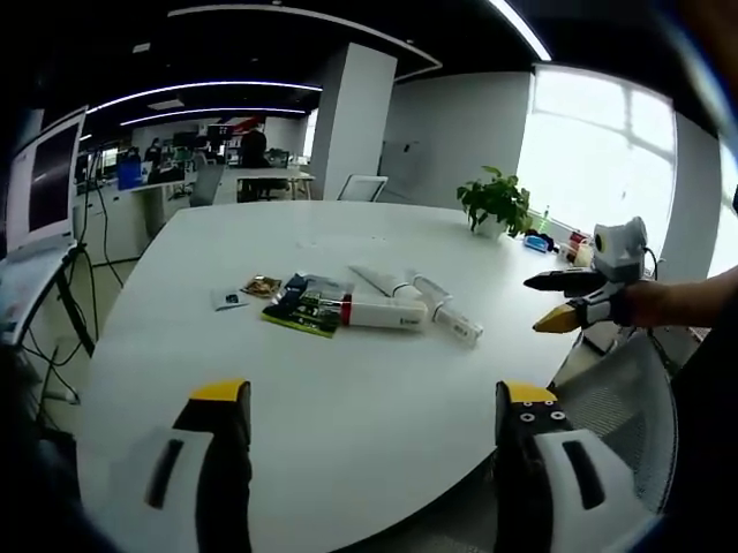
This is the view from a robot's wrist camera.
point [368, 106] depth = 2.53m.
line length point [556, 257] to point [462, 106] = 2.48m.
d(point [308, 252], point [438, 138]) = 3.08m.
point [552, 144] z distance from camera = 1.73m.
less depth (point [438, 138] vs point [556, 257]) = Point [556, 257].
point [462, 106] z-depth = 2.44m.
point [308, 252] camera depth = 0.58m.
